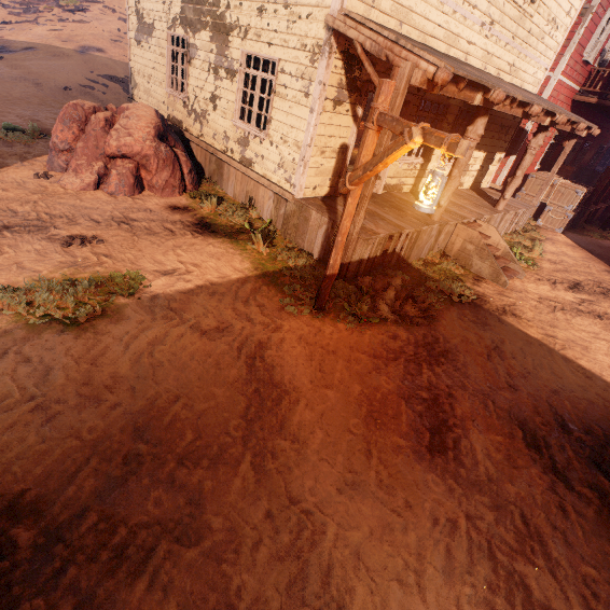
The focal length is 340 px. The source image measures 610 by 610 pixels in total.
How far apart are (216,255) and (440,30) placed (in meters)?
6.84

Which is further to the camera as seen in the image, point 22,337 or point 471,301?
point 471,301

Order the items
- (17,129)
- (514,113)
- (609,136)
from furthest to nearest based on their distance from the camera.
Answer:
(609,136), (17,129), (514,113)

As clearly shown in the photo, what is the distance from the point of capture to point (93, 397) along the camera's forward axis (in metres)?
3.61

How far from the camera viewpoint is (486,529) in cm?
349

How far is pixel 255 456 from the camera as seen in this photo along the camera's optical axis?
3.52 metres

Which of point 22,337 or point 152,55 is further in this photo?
point 152,55

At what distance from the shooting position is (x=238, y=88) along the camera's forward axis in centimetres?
794

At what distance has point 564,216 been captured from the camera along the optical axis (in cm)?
1425

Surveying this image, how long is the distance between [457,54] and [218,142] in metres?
6.24

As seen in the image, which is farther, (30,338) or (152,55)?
(152,55)

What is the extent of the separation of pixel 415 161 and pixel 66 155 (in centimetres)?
888

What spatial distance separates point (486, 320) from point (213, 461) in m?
5.91

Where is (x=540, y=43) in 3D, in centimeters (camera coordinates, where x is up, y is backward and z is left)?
(783, -1043, -703)

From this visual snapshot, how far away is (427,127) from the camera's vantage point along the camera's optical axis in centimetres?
348

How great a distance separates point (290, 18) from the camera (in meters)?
6.39

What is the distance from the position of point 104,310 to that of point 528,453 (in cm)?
585

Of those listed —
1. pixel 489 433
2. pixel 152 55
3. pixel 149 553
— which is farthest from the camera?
pixel 152 55

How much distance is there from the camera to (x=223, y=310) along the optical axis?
5.28 meters

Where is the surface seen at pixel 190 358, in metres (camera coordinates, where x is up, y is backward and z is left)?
(-0.68, -4.37, 1.47)

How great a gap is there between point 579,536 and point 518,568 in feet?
3.11

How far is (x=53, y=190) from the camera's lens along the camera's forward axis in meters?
7.32

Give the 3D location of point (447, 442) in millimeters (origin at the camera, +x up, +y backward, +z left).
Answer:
(-1656, -4266, -1717)
